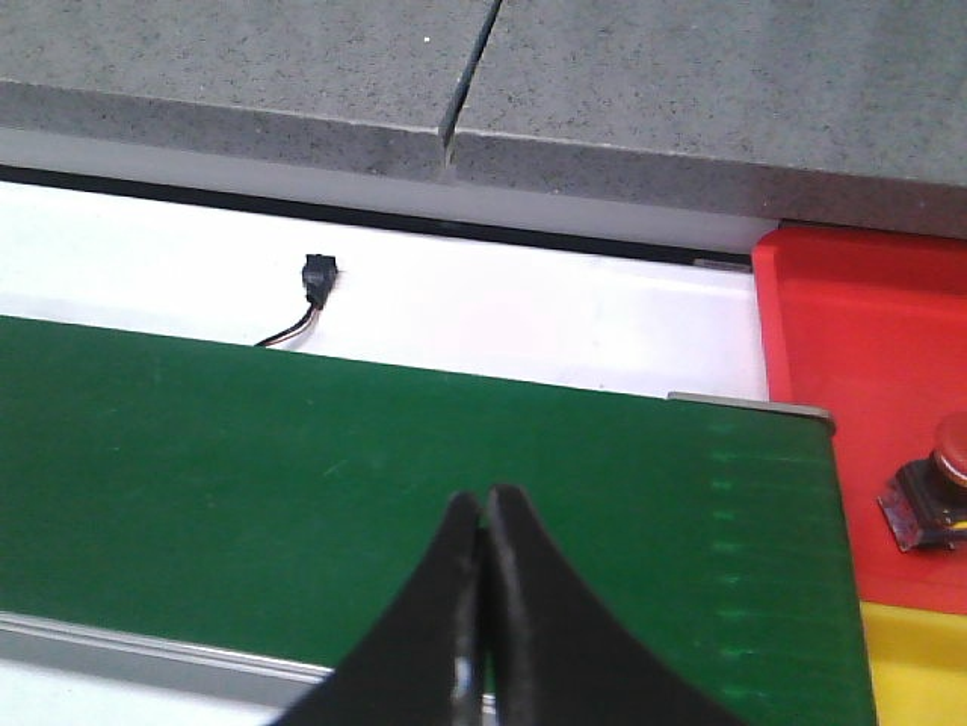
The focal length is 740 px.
Am I, at my fingertips, closer than 60cm to the red button? Yes or no?
Answer:
yes
